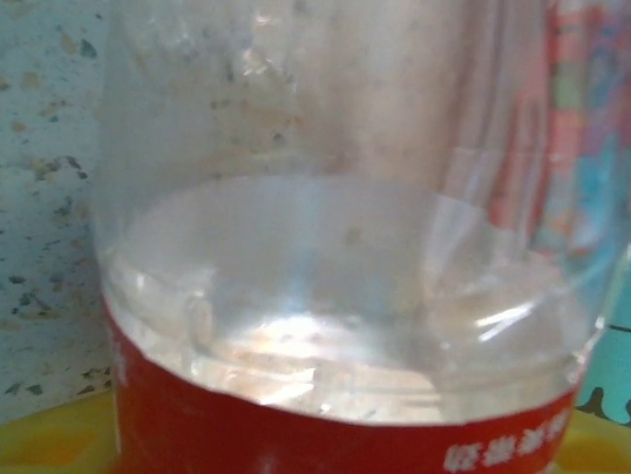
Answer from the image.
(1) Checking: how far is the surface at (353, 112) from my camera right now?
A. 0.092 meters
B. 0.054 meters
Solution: A.
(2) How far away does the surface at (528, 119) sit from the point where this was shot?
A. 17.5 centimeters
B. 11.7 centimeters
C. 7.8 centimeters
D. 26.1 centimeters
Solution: B.
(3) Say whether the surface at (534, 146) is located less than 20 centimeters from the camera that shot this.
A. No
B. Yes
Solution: B.
